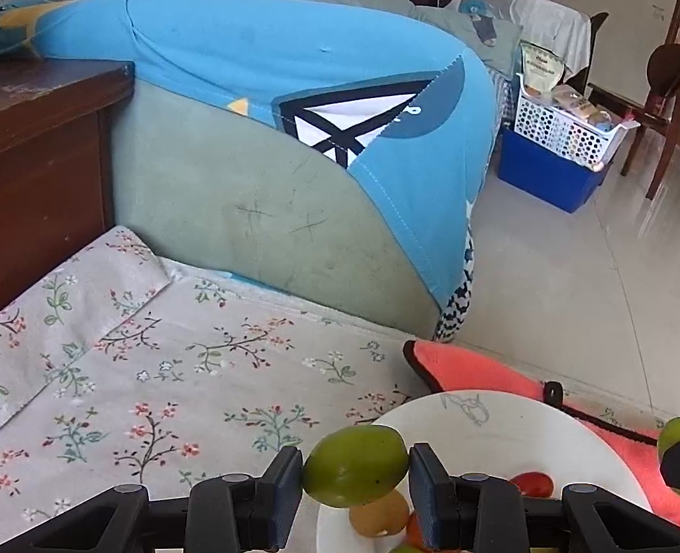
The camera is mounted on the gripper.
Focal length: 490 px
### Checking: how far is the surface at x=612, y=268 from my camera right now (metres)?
1.341 metres

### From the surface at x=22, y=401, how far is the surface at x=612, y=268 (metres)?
1.491 metres

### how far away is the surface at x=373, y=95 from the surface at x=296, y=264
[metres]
0.157 metres

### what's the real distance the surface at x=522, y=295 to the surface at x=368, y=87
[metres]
0.908 metres

